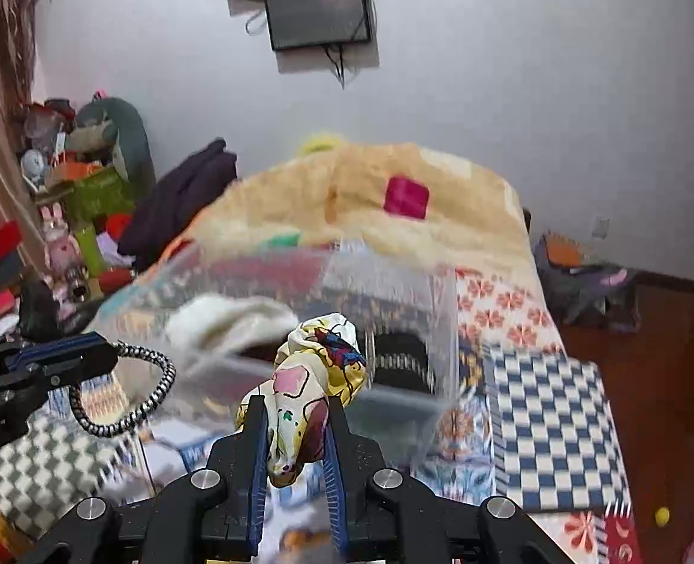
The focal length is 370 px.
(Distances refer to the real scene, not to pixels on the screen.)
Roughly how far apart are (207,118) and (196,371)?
1.622 meters

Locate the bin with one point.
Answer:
(439, 341)

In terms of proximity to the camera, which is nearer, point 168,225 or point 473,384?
point 473,384

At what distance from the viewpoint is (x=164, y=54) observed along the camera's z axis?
135.6 centimetres

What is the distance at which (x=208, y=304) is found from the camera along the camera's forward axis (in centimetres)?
28.4

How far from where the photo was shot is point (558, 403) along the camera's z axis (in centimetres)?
27.8

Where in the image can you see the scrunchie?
(310, 377)

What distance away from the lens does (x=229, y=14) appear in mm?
1236

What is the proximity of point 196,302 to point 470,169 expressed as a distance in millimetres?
683

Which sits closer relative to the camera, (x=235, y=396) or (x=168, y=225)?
(x=235, y=396)

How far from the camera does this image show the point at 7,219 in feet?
4.067

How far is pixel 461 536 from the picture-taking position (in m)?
0.062

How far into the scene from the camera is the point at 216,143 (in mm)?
1041

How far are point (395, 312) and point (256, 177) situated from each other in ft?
1.930

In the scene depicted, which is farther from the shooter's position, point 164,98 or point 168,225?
point 164,98

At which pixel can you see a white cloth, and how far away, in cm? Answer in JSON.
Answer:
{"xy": [235, 320], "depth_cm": 28.3}

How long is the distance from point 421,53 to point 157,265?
4.043 ft

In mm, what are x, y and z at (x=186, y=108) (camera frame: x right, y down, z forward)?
(-718, -842, 1501)

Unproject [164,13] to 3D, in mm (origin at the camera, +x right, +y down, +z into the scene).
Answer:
(-770, -1295, 1239)

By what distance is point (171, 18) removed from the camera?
125.1cm
